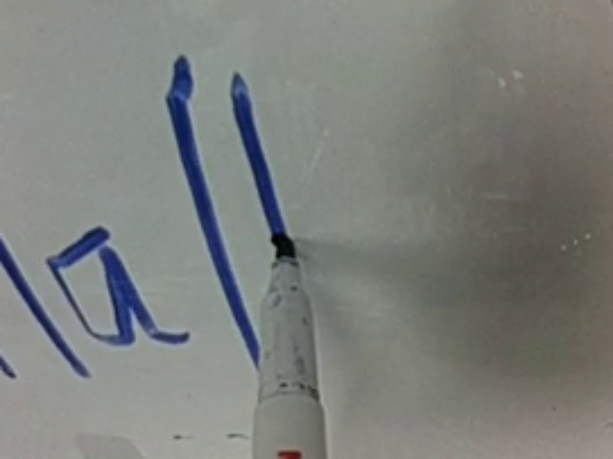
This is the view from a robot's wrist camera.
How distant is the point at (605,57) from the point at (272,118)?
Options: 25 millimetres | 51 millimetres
51 millimetres
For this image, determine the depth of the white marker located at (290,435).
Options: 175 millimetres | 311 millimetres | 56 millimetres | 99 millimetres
99 millimetres
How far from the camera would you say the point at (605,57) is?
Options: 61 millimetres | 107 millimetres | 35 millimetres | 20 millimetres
107 millimetres
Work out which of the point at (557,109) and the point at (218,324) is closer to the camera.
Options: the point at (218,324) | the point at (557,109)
the point at (557,109)
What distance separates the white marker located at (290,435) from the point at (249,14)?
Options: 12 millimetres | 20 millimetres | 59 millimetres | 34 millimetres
59 millimetres
